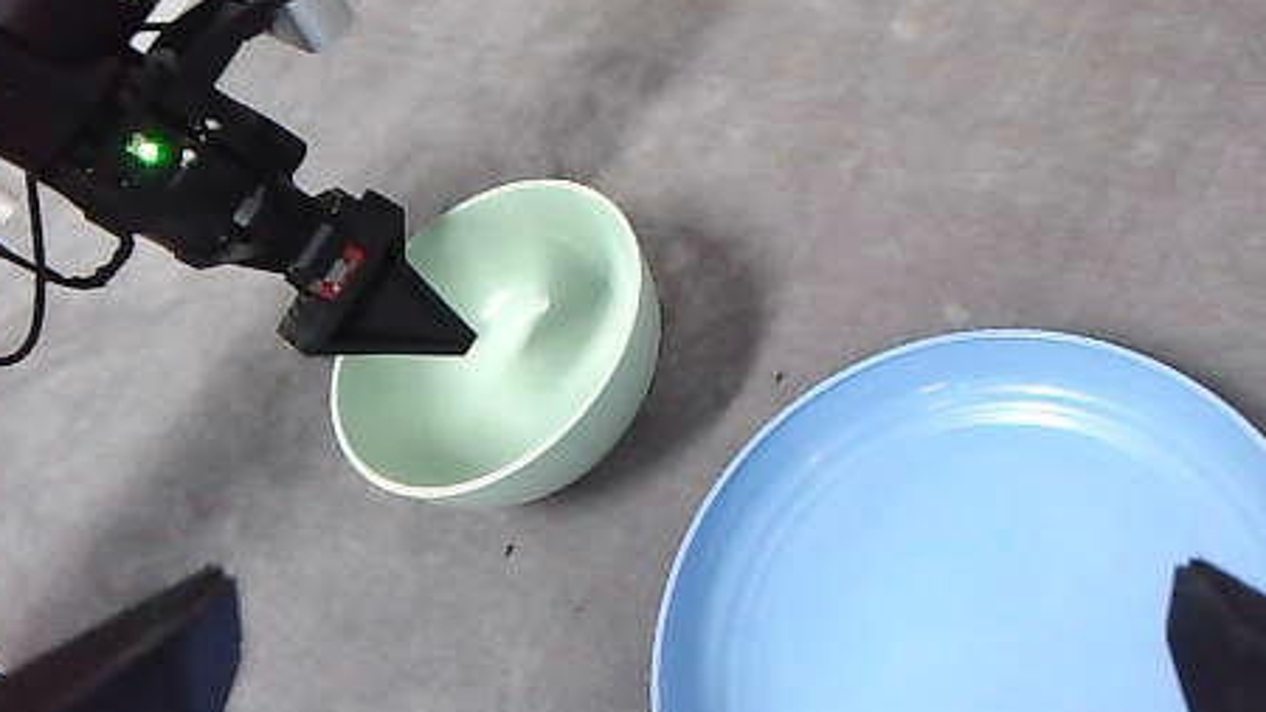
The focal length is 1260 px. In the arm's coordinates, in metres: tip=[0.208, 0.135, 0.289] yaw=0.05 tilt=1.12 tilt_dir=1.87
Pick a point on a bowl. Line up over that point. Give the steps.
Bowl: pixel (544, 361)
Where the gripper would land: below the image
Offset right in the image ~ -0.194 m
Offset up in the image ~ 0.252 m
Image right, in the arm's axes = (cos(yaw), sin(yaw)) = (cos(0.05), sin(0.05)) = (0.999, 0.050)
Image up, in the arm's axes = (-sin(yaw), cos(yaw)) = (-0.050, 0.999)
Move = offset right * image right + offset up * image up = -0.194 * (0.999, 0.050) + 0.252 * (-0.050, 0.999) = (-0.206, 0.242) m
Target = tip + move = (0.208, 0.135) + (-0.206, 0.242) = (0.002, 0.377) m
Distance to move = sqrt((-0.206)**2 + 0.242**2) = 0.318 m
Already lined up (within 0.02 m)? 0.318 >= 0.02, so no
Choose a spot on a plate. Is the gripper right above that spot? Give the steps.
Plate: pixel (1005, 657)
Where the gripper would land: below the image
Offset right in the image ~ -0.031 m
Offset up in the image ~ 0.102 m
Image right, in the arm's axes = (cos(yaw), sin(yaw)) = (cos(0.05), sin(0.05)) = (0.999, 0.050)
Image up, in the arm's axes = (-sin(yaw), cos(yaw)) = (-0.050, 0.999)
Move = offset right * image right + offset up * image up = -0.031 * (0.999, 0.050) + 0.102 * (-0.050, 0.999) = (-0.036, 0.100) m
Target = tip + move = (0.208, 0.135) + (-0.036, 0.100) = (0.172, 0.235) m
Distance to move = sqrt((-0.036)**2 + 0.100**2) = 0.106 m
Lined up (within 0.02 m)? 0.106 >= 0.02, so no
